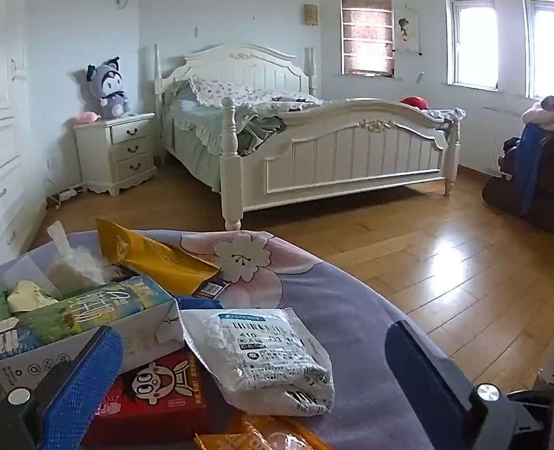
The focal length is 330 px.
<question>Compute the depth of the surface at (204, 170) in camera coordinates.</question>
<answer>Depth: 186.6 cm.</answer>
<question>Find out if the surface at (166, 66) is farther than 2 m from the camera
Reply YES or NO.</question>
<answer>YES</answer>
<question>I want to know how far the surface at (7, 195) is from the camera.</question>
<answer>121.7 cm or so.</answer>
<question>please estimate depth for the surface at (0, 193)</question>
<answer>Around 111.8 cm.</answer>
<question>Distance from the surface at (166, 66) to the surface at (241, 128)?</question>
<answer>Roughly 209.5 cm.</answer>
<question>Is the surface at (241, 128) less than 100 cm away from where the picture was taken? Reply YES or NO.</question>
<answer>NO</answer>
